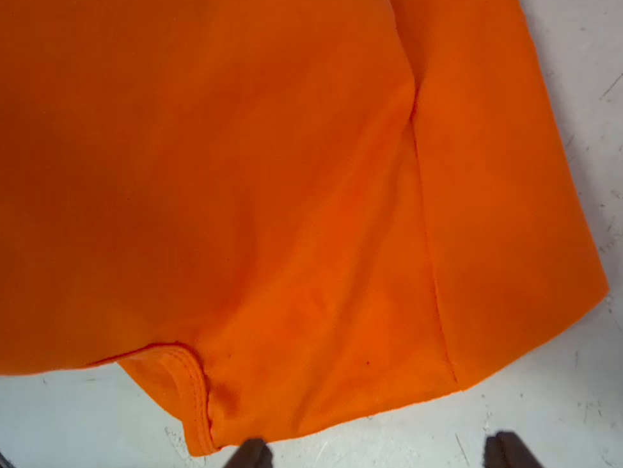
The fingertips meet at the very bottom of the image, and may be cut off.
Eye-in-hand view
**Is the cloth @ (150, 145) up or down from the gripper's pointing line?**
Shift up.

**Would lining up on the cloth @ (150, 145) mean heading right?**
No

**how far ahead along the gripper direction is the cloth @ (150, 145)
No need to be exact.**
Close to 0.07 m.

